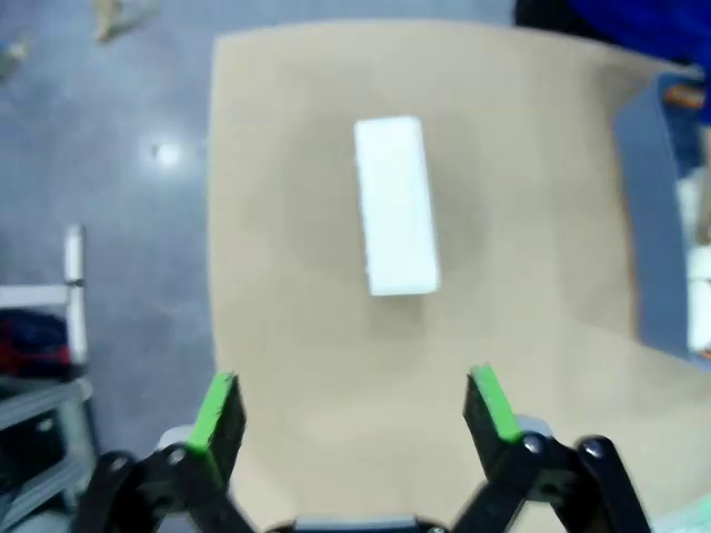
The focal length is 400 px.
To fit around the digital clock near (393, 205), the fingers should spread 5 centimeters.
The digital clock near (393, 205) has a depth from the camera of 29 centimeters.
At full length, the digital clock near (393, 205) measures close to 13 centimeters.
